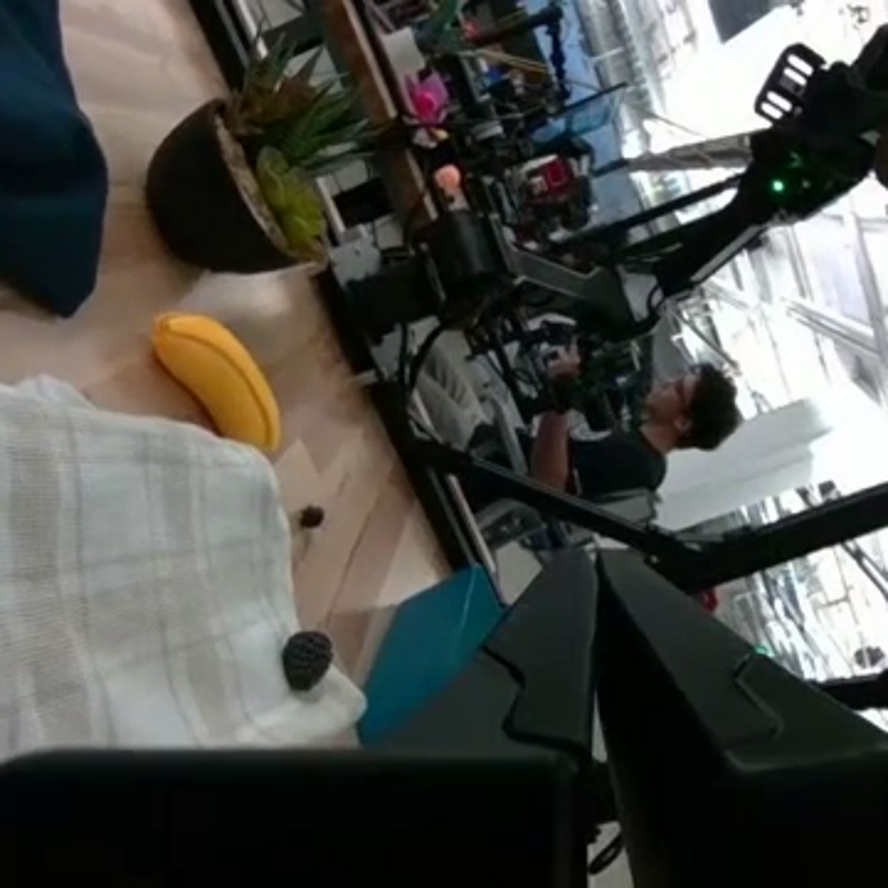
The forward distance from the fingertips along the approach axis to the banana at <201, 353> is 12 in.
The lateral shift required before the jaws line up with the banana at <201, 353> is 7 in to the left.
